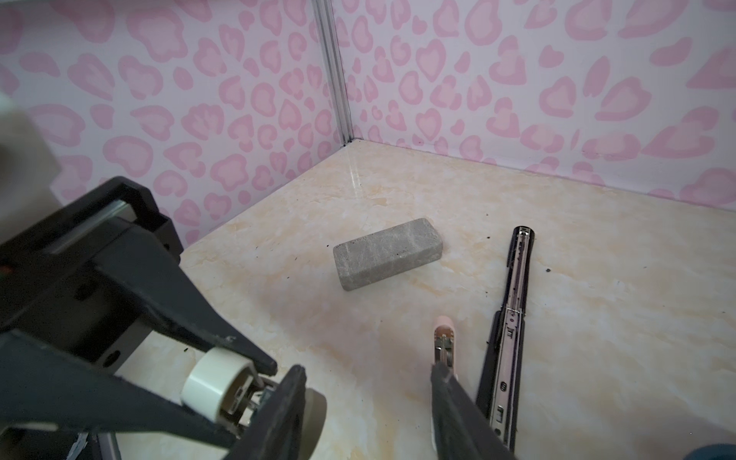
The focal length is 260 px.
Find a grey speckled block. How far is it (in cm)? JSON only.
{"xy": [386, 255], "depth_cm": 37.6}
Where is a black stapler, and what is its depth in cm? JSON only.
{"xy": [514, 303], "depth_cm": 29.9}
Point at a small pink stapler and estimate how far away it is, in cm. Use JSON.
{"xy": [443, 338], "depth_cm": 24.7}
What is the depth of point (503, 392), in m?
0.235
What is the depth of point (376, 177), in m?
0.612
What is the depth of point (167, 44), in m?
0.485
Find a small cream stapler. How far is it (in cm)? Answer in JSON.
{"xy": [211, 382], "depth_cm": 9.4}
